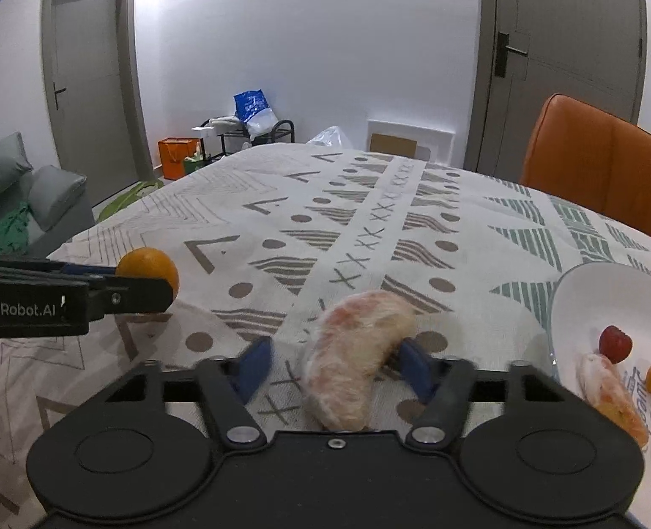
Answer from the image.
Q: distance between the spot at (214, 68) and the spot at (342, 411)? Answer in inches. Tell me briefly.
Around 89.6 inches, point to point.
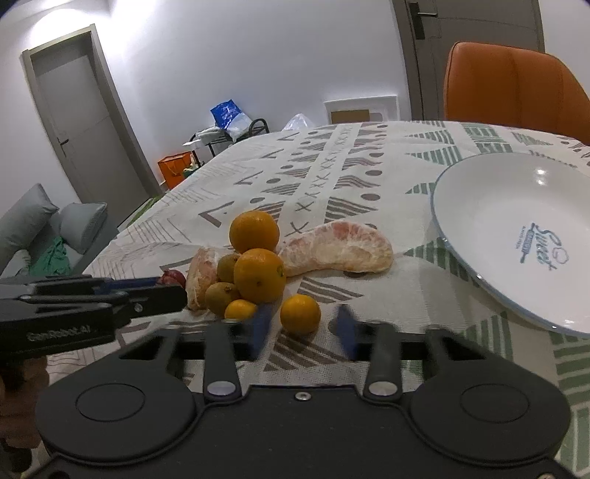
Q: distance between the spot at (137, 212) and the spot at (437, 367)? Answer in inches. Tell me briefly.
Around 114.1 inches, point to point.
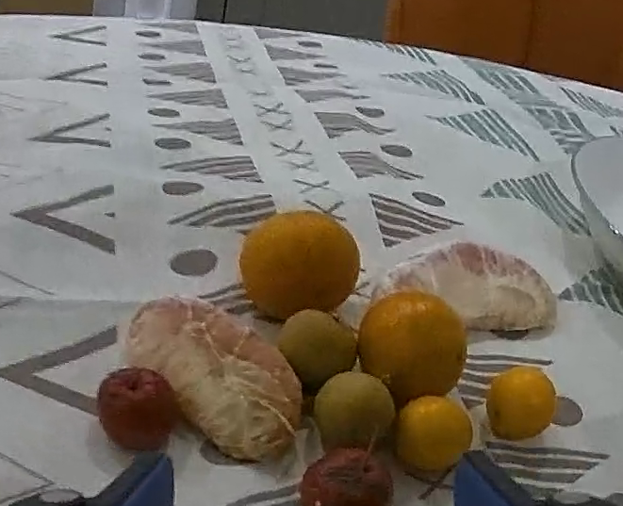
Q: distance between the spot at (258, 455) and the spot at (99, 250)? Answer in inches. Tell me briefly.
Around 4.5 inches, point to point.
